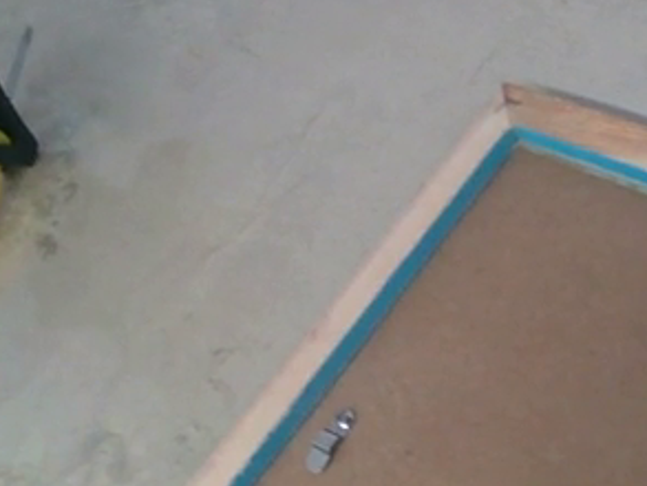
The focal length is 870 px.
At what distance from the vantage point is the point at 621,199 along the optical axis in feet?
0.89

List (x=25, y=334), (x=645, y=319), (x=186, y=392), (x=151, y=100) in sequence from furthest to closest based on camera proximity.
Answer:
(x=151, y=100) → (x=25, y=334) → (x=186, y=392) → (x=645, y=319)

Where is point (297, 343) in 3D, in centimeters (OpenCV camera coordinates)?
(-0.9, 3.7, 31.4)

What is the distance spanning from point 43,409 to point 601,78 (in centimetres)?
25.6

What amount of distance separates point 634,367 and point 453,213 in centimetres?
8.5

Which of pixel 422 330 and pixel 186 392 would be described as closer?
pixel 422 330

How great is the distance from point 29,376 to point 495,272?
0.691 ft

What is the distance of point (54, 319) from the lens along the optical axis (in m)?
0.39

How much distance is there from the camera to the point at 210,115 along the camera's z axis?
16.35 inches

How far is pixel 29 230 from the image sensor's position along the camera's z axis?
43.3cm

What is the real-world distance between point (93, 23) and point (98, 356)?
9.27 inches

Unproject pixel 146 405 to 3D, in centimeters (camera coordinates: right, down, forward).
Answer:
(-6.8, 6.3, 33.3)

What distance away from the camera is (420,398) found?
265 mm

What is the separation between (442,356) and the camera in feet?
0.89

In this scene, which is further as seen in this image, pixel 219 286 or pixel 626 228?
pixel 219 286

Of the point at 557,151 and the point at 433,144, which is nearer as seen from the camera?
the point at 557,151

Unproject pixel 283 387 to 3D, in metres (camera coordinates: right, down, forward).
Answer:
(-0.013, 0.048, 0.282)

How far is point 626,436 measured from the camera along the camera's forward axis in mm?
228

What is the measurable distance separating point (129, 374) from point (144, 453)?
3.9cm

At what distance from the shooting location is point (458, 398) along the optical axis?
0.26 m

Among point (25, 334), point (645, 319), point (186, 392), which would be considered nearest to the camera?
point (645, 319)

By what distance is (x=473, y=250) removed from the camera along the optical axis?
0.29 m

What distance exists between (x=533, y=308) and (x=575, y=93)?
0.314 ft
